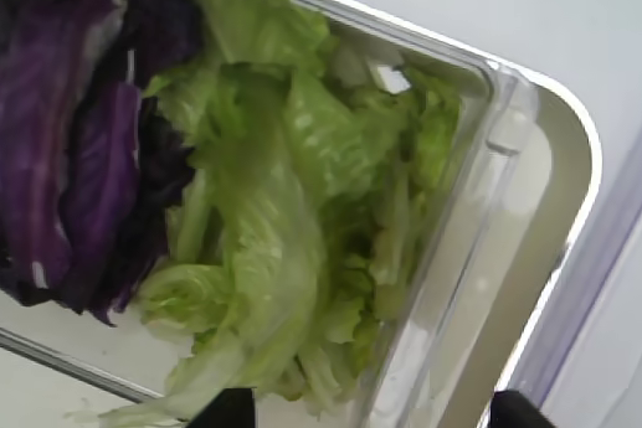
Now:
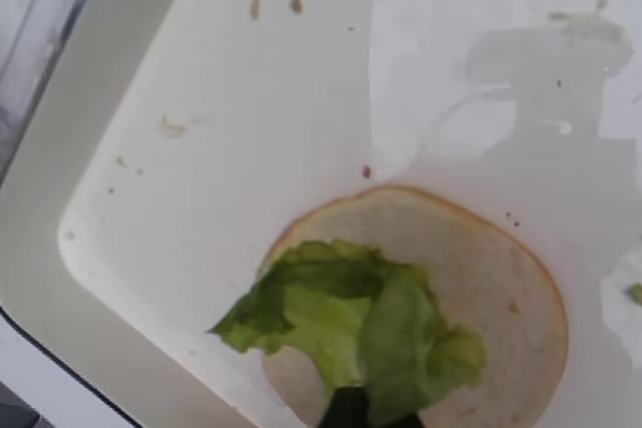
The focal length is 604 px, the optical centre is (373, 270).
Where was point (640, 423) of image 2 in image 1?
out of view
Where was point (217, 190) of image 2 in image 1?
out of view
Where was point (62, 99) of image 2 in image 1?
out of view
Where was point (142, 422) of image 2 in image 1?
out of view
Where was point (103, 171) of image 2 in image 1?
out of view
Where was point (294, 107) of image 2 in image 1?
out of view
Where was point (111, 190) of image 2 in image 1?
out of view
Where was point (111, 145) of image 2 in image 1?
out of view
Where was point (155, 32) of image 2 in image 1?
out of view
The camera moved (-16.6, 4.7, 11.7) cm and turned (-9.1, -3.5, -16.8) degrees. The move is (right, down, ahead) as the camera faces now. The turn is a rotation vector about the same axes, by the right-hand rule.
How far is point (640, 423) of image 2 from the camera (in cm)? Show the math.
Same point in image 1: out of view, so can't triangulate
Depth by eye ≈ 18.0 cm
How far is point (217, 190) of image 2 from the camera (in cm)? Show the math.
Same point in image 1: out of view, so can't triangulate
Depth by eye ≈ 19.2 cm
